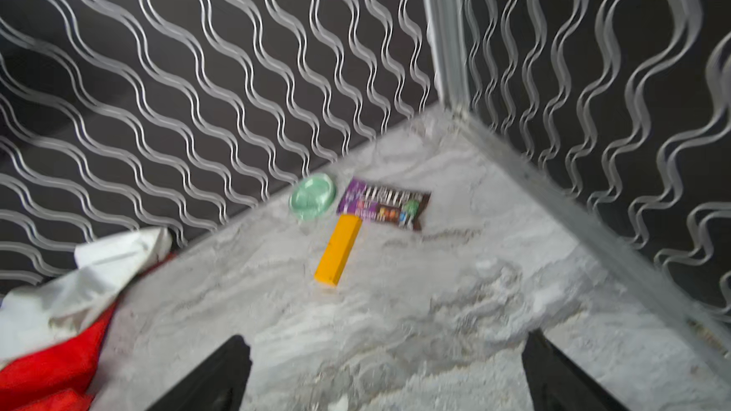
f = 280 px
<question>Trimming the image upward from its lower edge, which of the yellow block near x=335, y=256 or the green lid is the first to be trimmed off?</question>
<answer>the yellow block</answer>
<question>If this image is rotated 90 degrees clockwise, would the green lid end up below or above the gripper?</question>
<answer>above</answer>
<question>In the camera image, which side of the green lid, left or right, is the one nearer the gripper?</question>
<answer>right</answer>
